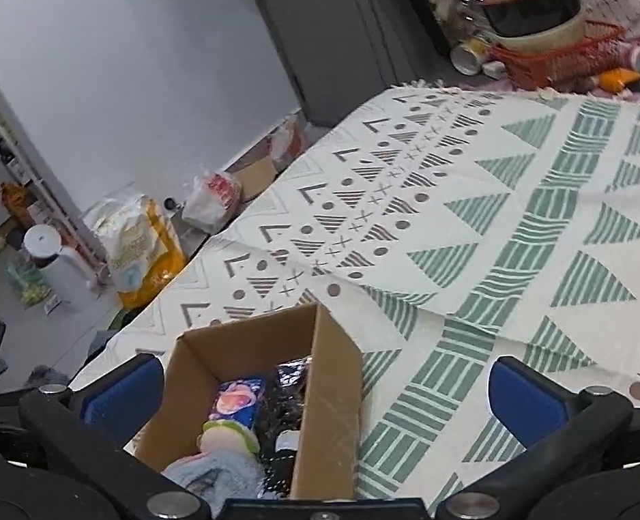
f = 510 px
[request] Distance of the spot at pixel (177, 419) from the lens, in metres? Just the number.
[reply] 0.41
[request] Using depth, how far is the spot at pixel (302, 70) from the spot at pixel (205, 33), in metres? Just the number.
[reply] 0.38
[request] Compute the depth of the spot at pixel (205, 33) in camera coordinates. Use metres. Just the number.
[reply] 1.49
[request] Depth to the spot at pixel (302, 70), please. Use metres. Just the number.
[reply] 1.70
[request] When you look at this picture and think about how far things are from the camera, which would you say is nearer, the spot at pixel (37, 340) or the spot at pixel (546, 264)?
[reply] spot at pixel (546, 264)
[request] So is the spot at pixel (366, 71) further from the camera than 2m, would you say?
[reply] no
